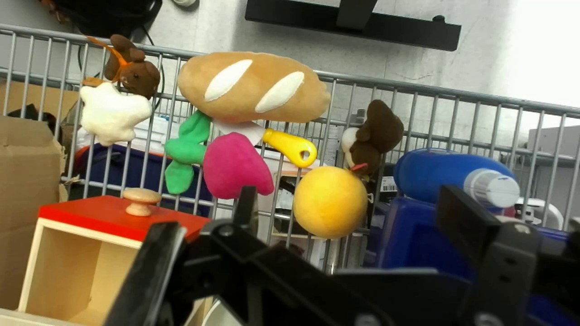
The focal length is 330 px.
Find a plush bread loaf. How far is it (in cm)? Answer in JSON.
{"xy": [253, 86], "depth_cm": 28.2}
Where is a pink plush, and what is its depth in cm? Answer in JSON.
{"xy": [233, 165], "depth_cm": 30.0}
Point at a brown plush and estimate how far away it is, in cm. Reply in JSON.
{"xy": [378, 131], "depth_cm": 29.2}
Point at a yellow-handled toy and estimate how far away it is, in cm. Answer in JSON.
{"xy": [290, 145], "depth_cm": 32.3}
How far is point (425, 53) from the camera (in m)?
1.039
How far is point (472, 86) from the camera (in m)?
1.035
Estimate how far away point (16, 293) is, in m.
0.306
